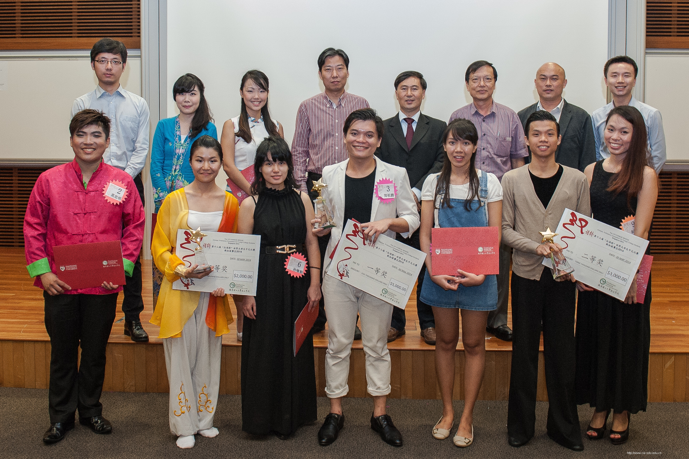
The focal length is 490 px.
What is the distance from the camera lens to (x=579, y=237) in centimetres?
223

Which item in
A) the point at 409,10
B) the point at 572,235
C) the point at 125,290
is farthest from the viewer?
the point at 409,10

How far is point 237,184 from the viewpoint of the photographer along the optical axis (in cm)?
307

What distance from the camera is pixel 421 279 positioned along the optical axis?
10.5 ft

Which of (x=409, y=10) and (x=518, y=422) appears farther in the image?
(x=409, y=10)

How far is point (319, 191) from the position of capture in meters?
2.30

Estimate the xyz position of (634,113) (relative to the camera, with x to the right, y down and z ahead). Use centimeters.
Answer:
(135, -54, 226)

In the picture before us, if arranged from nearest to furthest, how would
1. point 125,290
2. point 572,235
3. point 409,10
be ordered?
point 572,235, point 125,290, point 409,10

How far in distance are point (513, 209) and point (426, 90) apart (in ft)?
10.2

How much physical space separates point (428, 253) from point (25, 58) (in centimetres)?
567

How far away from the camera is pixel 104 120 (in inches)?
95.1

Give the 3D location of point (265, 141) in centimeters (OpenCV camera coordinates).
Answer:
(-39, -43, 237)

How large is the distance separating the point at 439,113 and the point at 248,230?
3.35 m

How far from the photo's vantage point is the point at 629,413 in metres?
2.41

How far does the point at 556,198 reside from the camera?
2.26 metres

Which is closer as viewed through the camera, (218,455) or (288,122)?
(218,455)

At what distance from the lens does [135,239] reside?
2.50 meters

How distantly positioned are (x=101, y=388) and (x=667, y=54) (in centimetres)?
618

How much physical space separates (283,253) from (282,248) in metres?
0.03

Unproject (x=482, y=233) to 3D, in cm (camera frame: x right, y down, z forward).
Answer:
(63, 2, 222)

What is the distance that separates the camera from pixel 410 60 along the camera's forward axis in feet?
16.5

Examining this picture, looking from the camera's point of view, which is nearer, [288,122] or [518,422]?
[518,422]

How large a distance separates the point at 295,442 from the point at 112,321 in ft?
3.64
